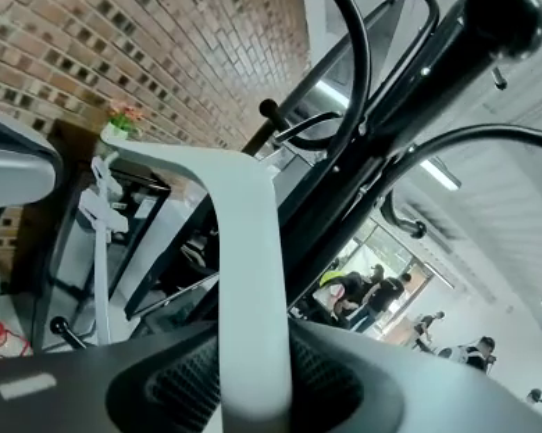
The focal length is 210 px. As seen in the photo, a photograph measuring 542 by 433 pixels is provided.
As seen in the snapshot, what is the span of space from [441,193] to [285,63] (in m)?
2.75

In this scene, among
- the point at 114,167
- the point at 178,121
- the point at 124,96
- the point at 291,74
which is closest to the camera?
the point at 114,167

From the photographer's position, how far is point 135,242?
79.9 centimetres

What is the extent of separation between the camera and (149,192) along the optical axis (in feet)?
2.28

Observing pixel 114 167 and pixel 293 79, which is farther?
pixel 293 79

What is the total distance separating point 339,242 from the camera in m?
0.14

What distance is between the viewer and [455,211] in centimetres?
250.1

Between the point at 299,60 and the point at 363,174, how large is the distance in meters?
1.80

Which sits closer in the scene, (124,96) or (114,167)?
(114,167)

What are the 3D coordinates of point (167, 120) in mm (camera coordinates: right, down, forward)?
(-542, -513, 980)

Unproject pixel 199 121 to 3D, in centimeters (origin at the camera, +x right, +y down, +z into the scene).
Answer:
(-43.0, -58.0, 117.1)

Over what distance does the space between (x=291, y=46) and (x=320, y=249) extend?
65.99 inches

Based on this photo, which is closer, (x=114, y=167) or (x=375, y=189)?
(x=375, y=189)

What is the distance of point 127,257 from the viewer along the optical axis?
0.81 metres

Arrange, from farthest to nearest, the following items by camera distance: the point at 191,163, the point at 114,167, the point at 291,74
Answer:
the point at 291,74 > the point at 114,167 > the point at 191,163

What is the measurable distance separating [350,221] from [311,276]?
4.7 centimetres

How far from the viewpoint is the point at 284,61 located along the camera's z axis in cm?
134.3

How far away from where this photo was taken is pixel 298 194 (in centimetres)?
14.8

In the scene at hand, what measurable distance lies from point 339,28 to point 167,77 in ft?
5.10

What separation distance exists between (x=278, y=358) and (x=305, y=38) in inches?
73.62

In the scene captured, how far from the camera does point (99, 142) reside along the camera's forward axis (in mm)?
665

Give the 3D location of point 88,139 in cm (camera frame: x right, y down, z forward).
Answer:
(-69.2, -29.7, 61.5)

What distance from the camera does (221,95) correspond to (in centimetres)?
115.5
